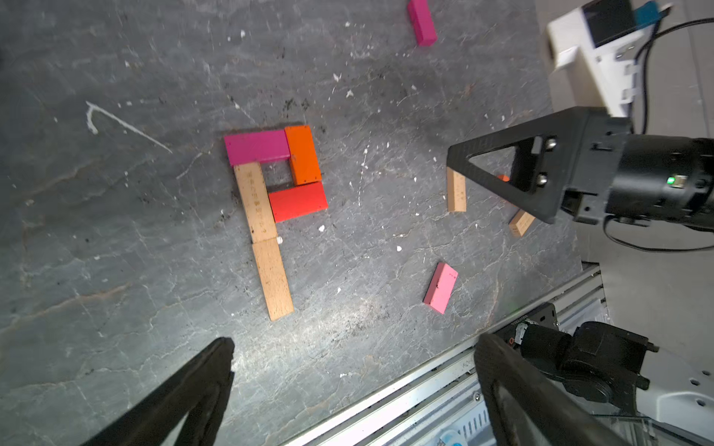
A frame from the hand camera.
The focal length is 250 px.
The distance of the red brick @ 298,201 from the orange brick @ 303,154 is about 50 millimetres.
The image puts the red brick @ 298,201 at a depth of 270 millimetres.
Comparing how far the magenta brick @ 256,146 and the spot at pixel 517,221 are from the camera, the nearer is the magenta brick @ 256,146.
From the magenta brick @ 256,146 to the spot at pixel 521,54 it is 561 millimetres.
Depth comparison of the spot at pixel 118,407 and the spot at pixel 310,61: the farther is the spot at pixel 310,61.
